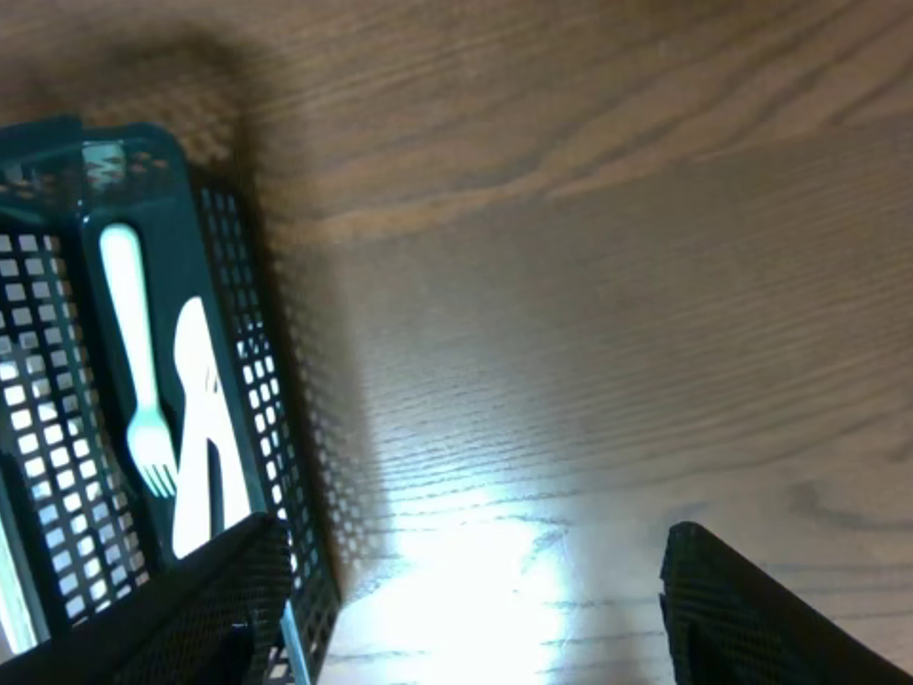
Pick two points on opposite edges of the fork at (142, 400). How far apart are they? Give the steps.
True size ≈ 15.5 cm
Opposite edges: (113, 225), (158, 496)
Apparent size = √((158 - 113)² + (496 - 225)²) = 275 px
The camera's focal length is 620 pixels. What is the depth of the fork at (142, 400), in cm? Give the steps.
Depth = focal length × true size / apparent size = 620 × 15.5 / 275 = 34.9 cm
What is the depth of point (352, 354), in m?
0.347
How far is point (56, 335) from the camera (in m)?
0.322
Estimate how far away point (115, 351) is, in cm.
35.0
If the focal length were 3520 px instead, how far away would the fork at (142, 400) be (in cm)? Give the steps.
Depth = focal length × true size / apparent size = 3520 × 15.5 / 275 = 198.4 cm
